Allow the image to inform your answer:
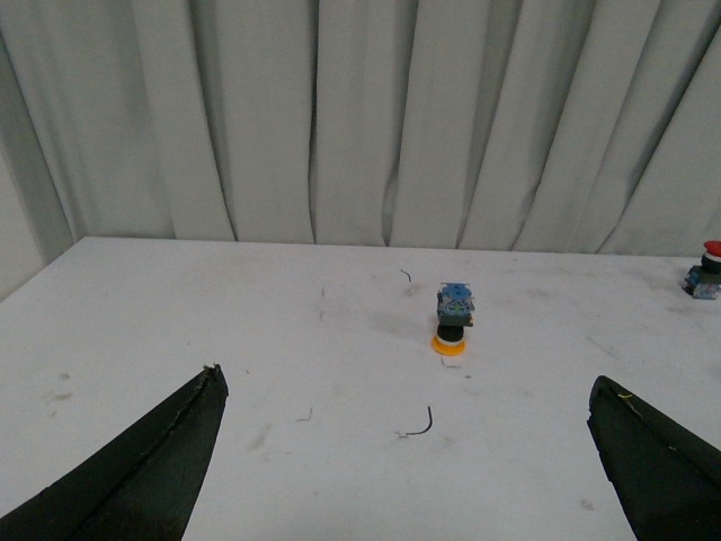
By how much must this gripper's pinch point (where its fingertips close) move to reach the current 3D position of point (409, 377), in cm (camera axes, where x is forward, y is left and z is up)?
(36.7, -4.2, -8.3)

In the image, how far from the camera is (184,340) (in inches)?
19.89

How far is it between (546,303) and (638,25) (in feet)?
1.113

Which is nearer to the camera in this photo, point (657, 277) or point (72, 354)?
point (72, 354)

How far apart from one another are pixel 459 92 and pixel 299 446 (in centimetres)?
44.6

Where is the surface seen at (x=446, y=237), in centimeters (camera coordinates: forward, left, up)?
(69.6, -13.3, 6.2)

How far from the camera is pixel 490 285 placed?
62.6 cm

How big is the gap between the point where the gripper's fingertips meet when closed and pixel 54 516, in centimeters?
6.6

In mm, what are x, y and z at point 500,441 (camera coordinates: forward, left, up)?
(402, -126, -147)

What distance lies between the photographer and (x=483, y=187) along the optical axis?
2.093 ft

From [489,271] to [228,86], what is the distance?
1.425 ft

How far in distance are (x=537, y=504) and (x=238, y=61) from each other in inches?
21.96

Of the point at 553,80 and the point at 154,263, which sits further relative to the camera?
the point at 154,263

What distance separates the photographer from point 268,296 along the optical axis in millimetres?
584

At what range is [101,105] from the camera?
58.0 centimetres

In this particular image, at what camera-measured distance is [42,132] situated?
59.7cm

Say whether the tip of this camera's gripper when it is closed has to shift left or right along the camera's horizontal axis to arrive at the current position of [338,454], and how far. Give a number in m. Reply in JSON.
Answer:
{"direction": "left", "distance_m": 0.028}

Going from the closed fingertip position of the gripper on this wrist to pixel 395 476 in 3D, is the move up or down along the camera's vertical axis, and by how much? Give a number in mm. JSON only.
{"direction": "down", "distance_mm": 142}

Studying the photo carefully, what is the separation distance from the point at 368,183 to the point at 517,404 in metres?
0.354

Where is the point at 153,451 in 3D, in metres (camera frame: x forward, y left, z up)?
(0.072, 0.033, -0.028)

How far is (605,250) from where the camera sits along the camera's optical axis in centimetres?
71.1

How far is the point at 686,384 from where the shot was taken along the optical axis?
475 millimetres

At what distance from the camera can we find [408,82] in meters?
0.560

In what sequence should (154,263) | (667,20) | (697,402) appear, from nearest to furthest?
(697,402) → (667,20) → (154,263)

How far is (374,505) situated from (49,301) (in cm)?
48.1

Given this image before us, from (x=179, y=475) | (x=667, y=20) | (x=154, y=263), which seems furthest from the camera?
(x=154, y=263)

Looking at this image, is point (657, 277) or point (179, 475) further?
point (657, 277)
